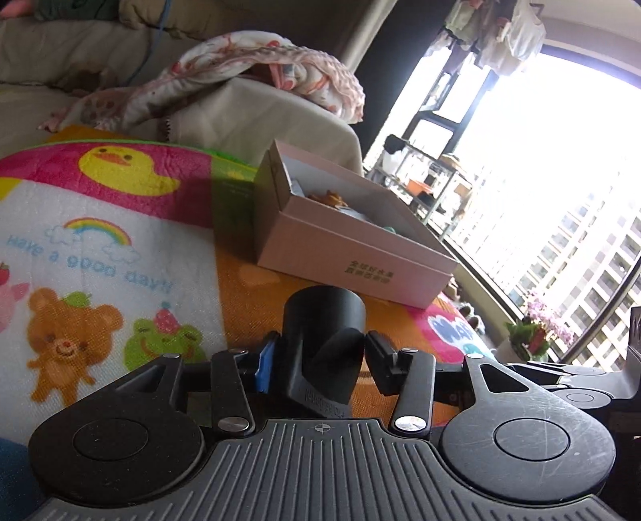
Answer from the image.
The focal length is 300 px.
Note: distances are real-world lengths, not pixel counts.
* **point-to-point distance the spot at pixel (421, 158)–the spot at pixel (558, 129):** 132.5 centimetres
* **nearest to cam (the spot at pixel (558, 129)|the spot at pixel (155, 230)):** the spot at pixel (155, 230)
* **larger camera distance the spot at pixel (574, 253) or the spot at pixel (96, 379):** the spot at pixel (574, 253)
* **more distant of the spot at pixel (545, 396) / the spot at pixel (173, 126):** the spot at pixel (173, 126)
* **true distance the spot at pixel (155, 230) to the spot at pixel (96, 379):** 13.8 centimetres
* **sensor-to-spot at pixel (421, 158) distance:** 254.1 centimetres
